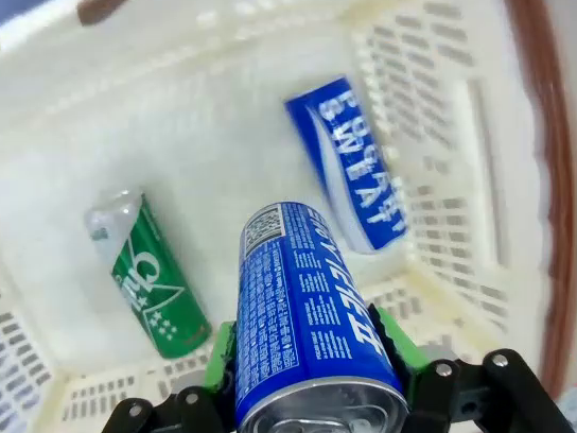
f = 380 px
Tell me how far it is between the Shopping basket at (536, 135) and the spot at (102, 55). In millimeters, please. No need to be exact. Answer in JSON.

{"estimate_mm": 195}

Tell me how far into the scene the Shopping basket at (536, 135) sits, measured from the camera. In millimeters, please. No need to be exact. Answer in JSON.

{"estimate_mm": 128}

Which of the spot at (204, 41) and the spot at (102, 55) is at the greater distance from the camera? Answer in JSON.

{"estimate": "spot at (204, 41)"}

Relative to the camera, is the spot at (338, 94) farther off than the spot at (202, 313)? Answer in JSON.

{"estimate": false}

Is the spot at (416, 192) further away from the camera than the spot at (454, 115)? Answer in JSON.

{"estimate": true}

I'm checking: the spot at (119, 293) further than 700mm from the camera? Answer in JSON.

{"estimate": false}

